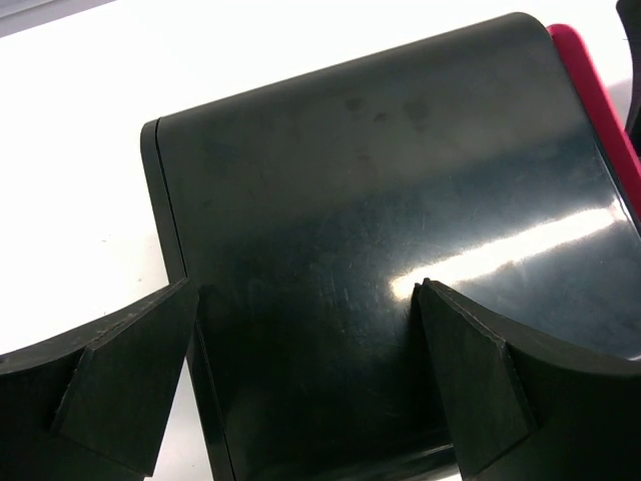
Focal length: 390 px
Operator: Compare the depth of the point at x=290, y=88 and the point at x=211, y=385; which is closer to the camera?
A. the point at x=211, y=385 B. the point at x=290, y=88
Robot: A.
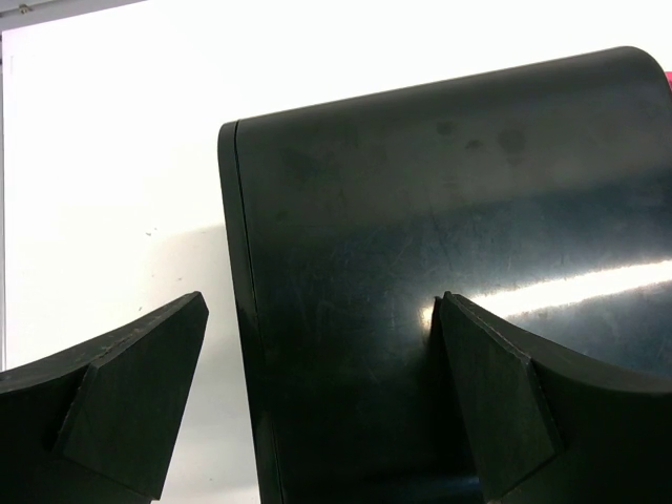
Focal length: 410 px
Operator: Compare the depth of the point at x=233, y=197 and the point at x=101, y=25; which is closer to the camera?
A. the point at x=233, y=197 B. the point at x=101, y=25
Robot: A.
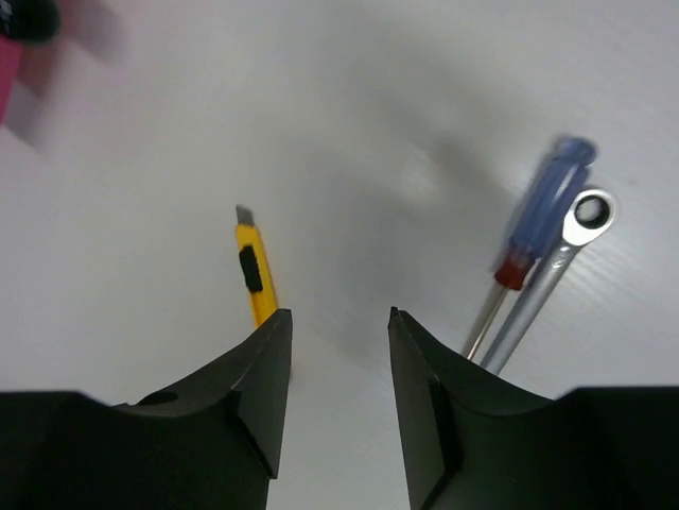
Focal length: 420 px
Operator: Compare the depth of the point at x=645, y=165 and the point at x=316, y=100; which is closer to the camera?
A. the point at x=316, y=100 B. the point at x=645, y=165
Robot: B.
